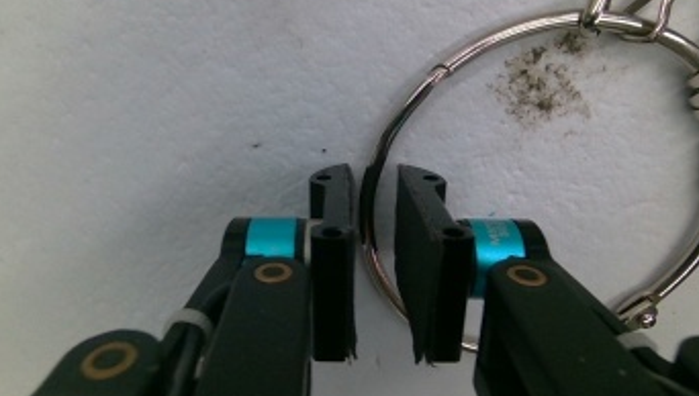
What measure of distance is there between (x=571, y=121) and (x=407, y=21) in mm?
45

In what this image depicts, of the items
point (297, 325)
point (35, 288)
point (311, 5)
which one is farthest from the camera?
point (35, 288)

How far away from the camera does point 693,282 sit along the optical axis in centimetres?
12.1

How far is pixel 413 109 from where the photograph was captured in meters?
0.100

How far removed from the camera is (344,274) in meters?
0.073

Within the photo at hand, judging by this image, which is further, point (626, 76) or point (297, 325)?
point (626, 76)

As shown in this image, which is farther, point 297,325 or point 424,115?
point 424,115

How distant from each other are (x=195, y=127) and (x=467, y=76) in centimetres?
6.3

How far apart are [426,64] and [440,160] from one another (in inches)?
0.90

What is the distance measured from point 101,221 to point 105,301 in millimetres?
23

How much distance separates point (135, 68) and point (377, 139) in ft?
0.185

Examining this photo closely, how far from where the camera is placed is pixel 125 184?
105mm

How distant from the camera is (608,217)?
11.4 centimetres

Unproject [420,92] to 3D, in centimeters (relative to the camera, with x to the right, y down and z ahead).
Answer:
(1.6, -2.3, 9.9)

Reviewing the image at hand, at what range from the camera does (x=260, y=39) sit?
9.4 centimetres

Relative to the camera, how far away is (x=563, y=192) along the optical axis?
11.1 centimetres

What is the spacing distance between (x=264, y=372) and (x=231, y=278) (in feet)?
0.080

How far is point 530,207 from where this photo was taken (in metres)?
0.112

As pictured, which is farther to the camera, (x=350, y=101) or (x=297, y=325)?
(x=350, y=101)

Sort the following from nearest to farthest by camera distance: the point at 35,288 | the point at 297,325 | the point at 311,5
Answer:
1. the point at 297,325
2. the point at 311,5
3. the point at 35,288

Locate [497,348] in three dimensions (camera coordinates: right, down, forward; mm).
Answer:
(22, 22, 68)

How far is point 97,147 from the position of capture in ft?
0.333

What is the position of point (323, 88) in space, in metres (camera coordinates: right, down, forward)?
(-0.006, -0.025, 0.099)
